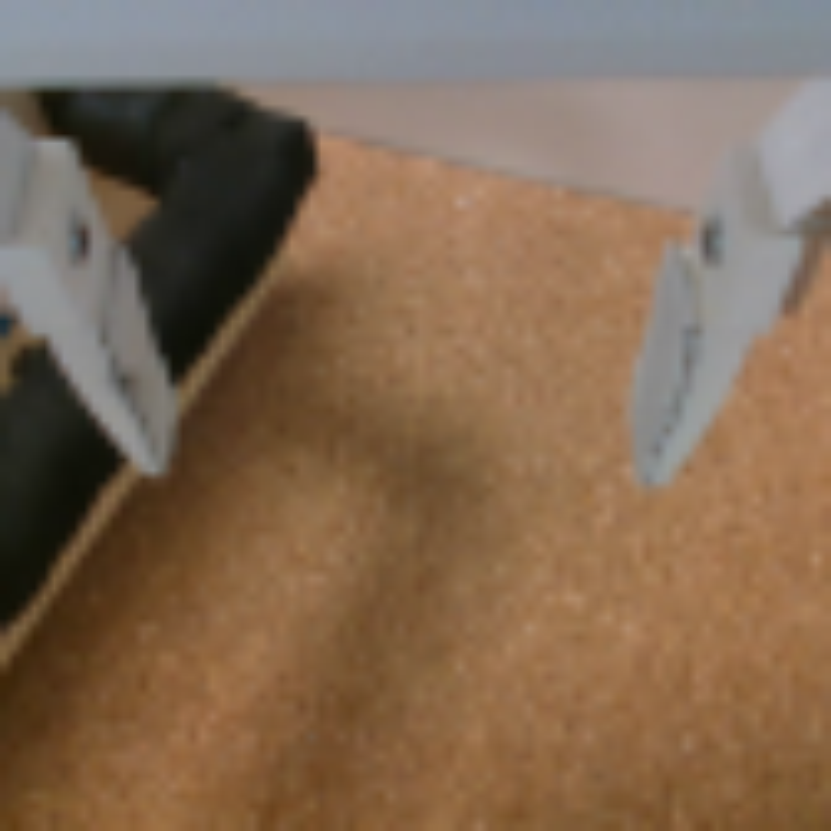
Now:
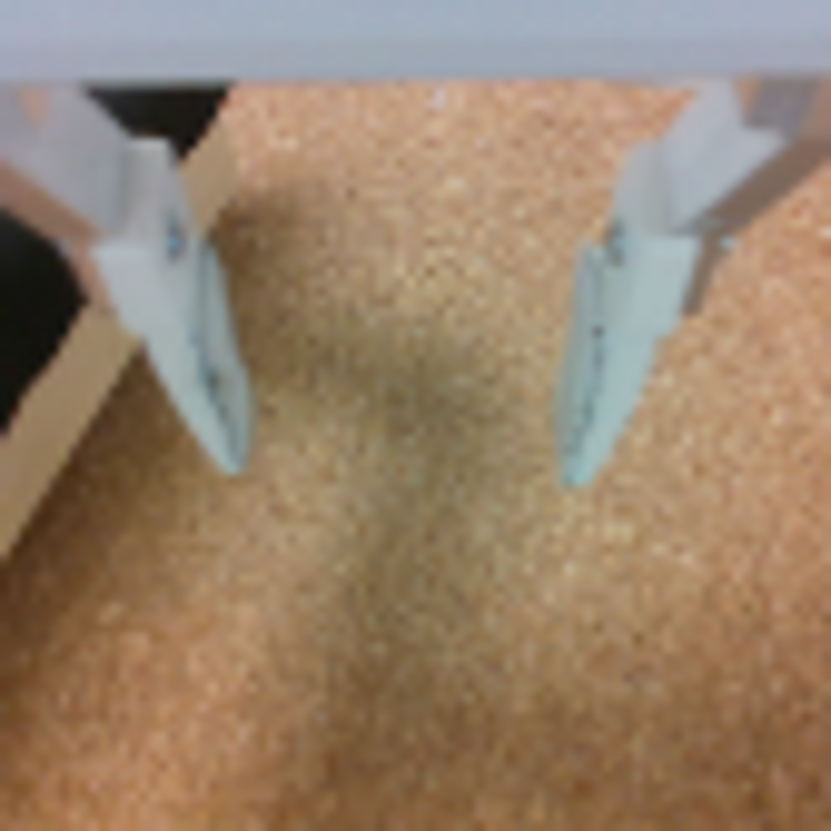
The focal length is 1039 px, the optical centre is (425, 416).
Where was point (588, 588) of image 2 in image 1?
[543, 646]
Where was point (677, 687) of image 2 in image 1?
[607, 737]
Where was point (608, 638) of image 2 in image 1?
[555, 690]
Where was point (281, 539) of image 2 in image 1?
[293, 582]
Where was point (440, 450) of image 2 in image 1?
[433, 516]
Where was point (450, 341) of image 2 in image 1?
[451, 421]
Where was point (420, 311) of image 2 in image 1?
[429, 392]
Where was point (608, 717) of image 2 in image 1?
[546, 756]
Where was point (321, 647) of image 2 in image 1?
[316, 676]
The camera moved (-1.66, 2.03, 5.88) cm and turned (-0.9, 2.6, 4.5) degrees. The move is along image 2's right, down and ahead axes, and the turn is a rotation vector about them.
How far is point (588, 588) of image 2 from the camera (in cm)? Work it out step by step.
In image 1: (543, 646)
Lens distortion: small
Without the rotation = (543, 646) rotated by (0.9, -2.6, -4.5) degrees = (512, 620)
Disparity in x = 512 - 588 = -76 px
Pixels from centre = 512 - 425 = 87 px
Depth = (focal length * move right - pixels from centre * move ahead) / disparity = (1039 * (-1.66) - 87 * 5.88) / (-76) = (-1724.74 - 511.56) / (-76) = -2236.3 / (-76) = 29.4 cm
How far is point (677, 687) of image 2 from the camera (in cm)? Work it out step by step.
In image 1: (607, 737)
Lens distortion: small
Without the rotation = (607, 737) rotated by (0.9, -2.6, -4.5) degrees = (582, 704)
Disparity in x = 582 - 677 = -95 px
Pixels from centre = 582 - 425 = 157 px
Depth = (focal length * move right - pixels from centre * move ahead) / disparity = (1039 * (-1.66) - 157 * 5.88) / (-95) = (-1724.74 - 923.16) / (-95) = -2647.9 / (-95) = 27.9 cm
